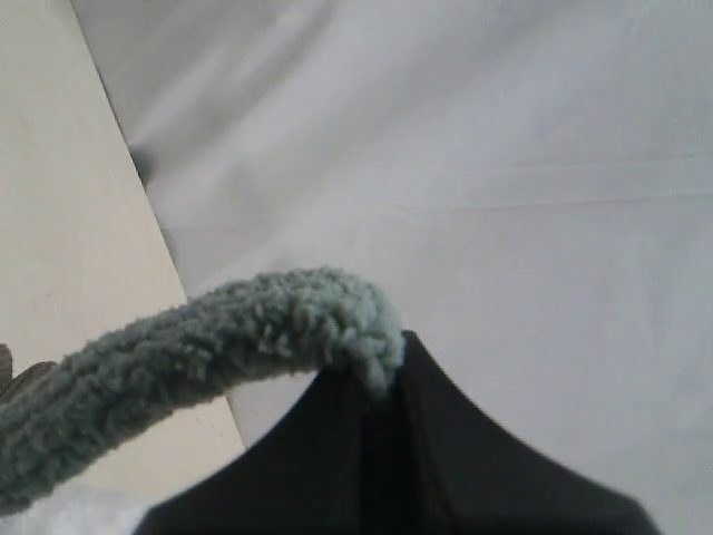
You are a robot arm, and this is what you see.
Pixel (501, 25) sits 44.9 cm from the camera.
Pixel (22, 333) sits 40.0 cm from the camera.
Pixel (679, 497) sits 38.9 cm from the camera.
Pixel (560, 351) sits 42.7 cm from the camera.
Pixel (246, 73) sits 56.2 cm from the camera.
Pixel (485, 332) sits 45.3 cm from the camera.
